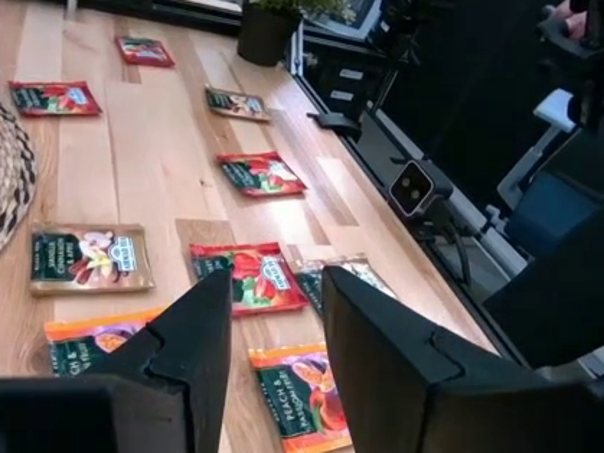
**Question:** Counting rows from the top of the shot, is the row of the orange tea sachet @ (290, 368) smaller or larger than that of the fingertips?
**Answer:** Larger.

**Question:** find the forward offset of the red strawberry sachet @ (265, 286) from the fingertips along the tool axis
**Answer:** 20.1 cm.

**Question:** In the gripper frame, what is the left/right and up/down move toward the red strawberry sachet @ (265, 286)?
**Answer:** Right by 0.9 cm / down by 11.2 cm.

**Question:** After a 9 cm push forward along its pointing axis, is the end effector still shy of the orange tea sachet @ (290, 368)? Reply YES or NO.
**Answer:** YES.

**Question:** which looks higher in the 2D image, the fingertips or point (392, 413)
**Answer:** The fingertips.

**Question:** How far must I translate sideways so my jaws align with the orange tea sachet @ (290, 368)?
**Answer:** Right by 2.2 cm.

